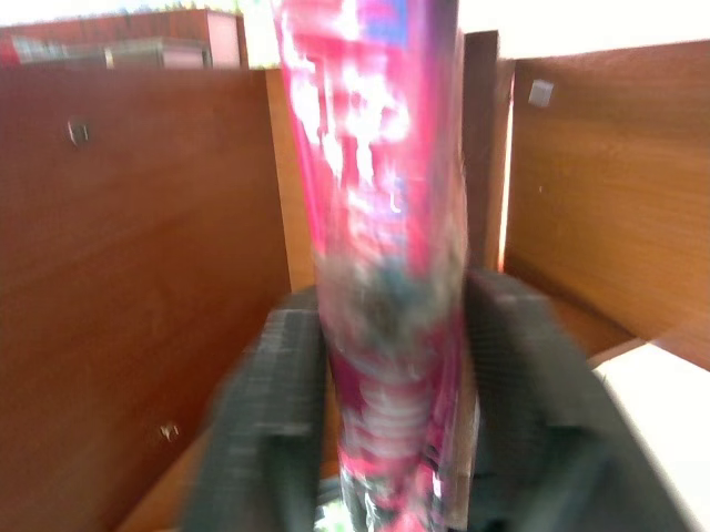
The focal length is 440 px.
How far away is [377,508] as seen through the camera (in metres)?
0.09

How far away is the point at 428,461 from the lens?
87 mm

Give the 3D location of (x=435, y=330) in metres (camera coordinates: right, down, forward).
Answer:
(0.013, 0.010, 0.071)

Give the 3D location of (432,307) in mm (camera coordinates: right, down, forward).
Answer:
(12, 6, 68)

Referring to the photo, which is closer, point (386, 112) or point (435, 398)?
point (386, 112)

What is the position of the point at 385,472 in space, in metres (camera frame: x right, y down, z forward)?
(0.006, 0.041, 0.087)

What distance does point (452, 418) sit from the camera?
0.09 metres

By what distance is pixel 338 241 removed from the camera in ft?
0.21

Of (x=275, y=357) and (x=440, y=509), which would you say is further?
(x=440, y=509)

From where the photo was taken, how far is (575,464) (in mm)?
60

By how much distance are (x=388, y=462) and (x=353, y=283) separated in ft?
0.13

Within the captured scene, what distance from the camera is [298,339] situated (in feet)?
0.23

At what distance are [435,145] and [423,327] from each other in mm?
28

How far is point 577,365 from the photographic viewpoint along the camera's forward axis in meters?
0.06

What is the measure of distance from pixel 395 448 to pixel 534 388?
0.03m

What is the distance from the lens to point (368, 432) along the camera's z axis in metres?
0.08

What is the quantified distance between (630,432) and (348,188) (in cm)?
5.1

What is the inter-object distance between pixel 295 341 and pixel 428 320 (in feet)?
0.07

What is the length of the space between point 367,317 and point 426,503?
0.177 ft

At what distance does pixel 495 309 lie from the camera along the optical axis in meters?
0.08

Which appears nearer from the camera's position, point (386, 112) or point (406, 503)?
point (386, 112)
